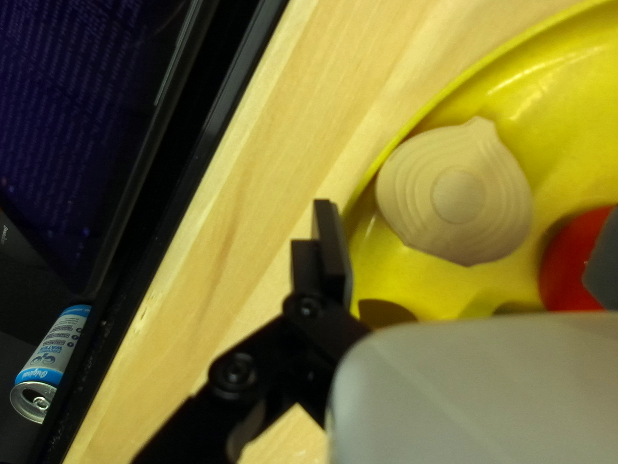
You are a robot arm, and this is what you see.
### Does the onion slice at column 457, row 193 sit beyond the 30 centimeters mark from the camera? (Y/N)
N.

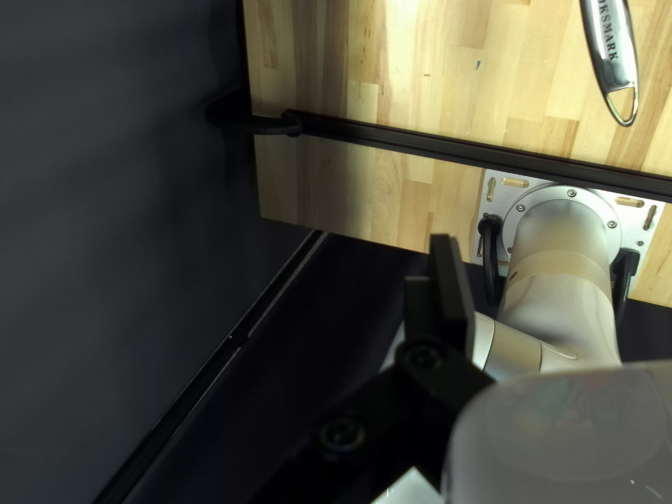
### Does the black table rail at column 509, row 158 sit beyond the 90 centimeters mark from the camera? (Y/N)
N.

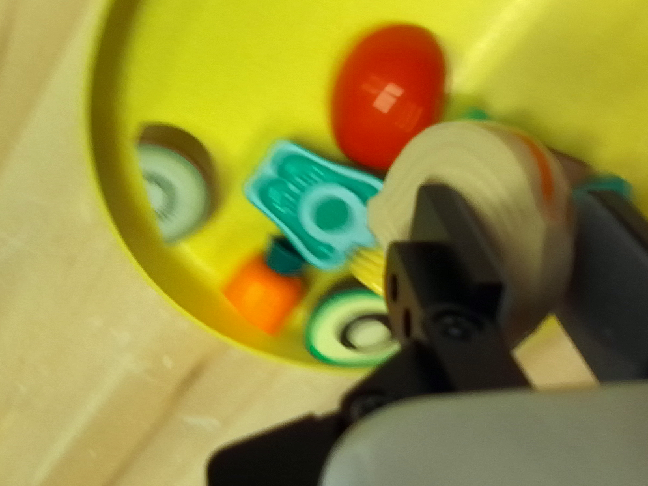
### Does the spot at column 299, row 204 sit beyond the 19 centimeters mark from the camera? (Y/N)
Y.

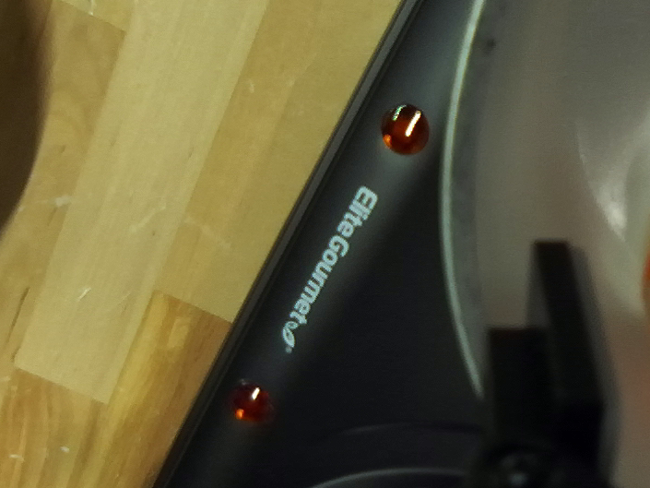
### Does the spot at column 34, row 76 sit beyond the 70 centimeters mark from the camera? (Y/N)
N.

